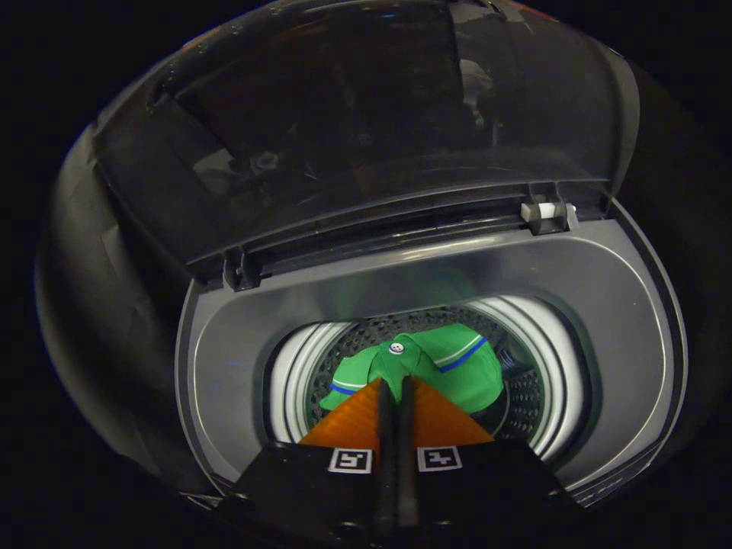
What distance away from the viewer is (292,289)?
16.7 centimetres

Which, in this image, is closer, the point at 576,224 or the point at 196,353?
the point at 576,224

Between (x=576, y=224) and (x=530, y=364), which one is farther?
(x=530, y=364)

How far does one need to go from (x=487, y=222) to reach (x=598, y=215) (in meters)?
0.100

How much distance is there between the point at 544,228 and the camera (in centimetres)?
12.0

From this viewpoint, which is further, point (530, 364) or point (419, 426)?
point (530, 364)

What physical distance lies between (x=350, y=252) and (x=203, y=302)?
0.148 metres

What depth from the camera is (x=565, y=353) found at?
0.133 meters

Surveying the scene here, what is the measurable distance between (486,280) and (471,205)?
0.059 meters

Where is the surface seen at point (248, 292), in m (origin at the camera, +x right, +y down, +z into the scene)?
(-0.090, 0.015, 0.173)

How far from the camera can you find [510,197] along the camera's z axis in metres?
0.132

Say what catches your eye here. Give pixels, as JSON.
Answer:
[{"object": "washing machine", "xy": [611, 305]}]

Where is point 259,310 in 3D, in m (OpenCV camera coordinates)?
(-0.089, 0.033, 0.188)

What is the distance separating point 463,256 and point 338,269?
0.254 ft

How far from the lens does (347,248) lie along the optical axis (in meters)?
0.164

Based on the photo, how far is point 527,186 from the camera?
0.124m

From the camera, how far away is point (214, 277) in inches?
7.80

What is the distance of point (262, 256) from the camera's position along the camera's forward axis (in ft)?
0.586
